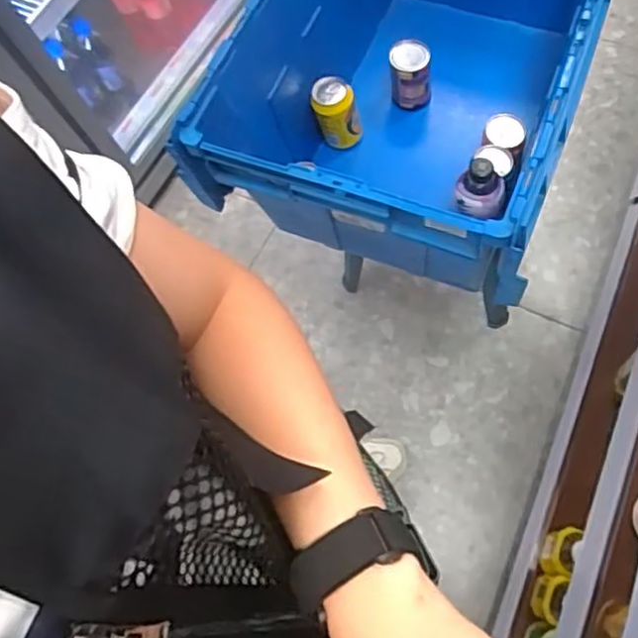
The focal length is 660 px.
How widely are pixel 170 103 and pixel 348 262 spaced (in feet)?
1.843

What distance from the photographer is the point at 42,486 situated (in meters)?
0.226

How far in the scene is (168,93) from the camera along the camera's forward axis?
58.68 inches

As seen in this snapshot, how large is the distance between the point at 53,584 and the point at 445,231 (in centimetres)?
57.1

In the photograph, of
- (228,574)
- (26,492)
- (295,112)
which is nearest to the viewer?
(26,492)

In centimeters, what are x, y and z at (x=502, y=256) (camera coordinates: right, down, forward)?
(20.4, -7.1, 70.8)

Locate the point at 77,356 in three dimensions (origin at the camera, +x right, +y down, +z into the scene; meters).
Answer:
(-0.077, 0.010, 0.235)

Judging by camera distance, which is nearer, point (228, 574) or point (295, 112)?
point (228, 574)

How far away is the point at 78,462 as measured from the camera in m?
0.233

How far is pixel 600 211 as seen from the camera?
1400 millimetres

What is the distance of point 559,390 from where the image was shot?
4.240 ft

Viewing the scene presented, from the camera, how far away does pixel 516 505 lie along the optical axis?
1260 millimetres

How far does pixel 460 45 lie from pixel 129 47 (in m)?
0.780

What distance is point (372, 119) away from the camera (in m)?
1.070

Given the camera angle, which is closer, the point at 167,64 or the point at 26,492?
the point at 26,492

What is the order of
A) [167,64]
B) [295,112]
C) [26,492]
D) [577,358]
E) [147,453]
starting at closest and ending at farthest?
[26,492] → [147,453] → [295,112] → [577,358] → [167,64]

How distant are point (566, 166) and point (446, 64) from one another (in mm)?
457

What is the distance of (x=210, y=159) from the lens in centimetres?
77.0

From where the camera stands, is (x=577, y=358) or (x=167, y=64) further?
(x=167, y=64)

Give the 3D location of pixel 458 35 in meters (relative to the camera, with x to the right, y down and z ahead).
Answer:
(0.256, -0.524, 1.135)

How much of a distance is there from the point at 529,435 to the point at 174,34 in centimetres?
118.5

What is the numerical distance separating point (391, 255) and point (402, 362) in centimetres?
50.3

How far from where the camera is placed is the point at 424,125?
3.442 ft
